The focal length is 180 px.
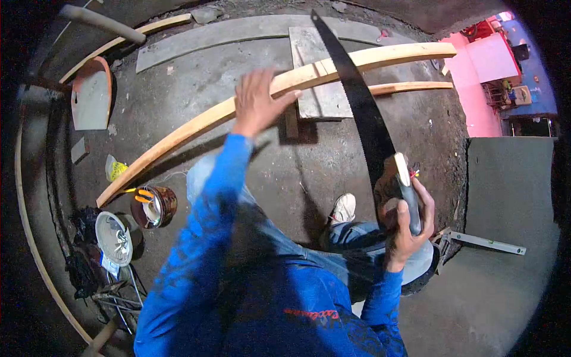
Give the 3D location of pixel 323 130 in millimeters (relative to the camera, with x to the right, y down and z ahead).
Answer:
(163, -209, 738)

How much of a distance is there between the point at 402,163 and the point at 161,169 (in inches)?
30.01

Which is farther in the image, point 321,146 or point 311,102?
point 321,146

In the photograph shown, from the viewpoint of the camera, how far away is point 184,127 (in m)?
0.445

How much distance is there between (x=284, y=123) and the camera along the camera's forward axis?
2.274ft

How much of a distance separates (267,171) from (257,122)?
404 millimetres

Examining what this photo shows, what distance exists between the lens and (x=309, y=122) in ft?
2.327

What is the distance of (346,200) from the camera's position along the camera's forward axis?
2.382 feet

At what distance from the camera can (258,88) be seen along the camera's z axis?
12.67 inches

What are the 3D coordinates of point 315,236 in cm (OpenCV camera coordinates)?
(13.3, 24.5, 76.6)

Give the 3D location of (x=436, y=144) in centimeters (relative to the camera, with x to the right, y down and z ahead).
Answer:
(94.0, -22.3, 83.5)

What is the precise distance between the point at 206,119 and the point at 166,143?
0.154 meters

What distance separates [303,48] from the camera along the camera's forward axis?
1.372 ft

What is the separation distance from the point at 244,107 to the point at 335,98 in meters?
0.249

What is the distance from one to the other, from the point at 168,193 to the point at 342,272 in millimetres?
657

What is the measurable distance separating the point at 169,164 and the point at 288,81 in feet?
1.750

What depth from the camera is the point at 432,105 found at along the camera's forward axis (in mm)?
828

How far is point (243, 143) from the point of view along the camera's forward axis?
0.332m

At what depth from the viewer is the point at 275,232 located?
1.591 feet
